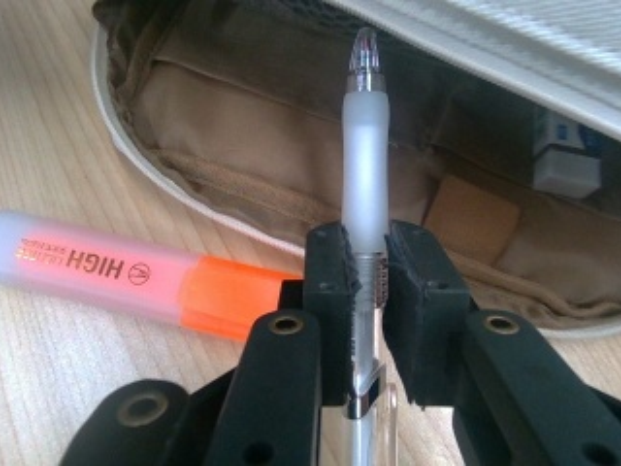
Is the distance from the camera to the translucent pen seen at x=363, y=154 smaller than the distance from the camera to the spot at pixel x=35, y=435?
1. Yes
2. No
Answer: 1
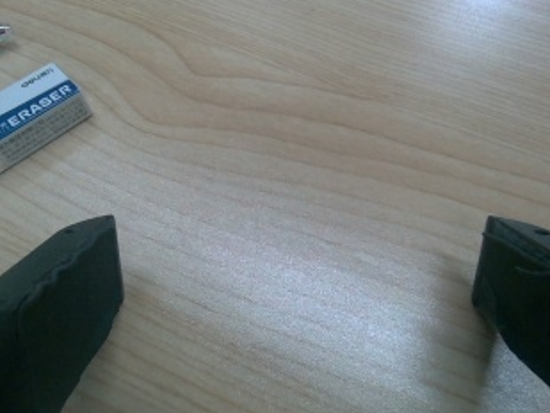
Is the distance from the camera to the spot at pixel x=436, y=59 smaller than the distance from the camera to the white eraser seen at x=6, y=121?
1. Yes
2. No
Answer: 2
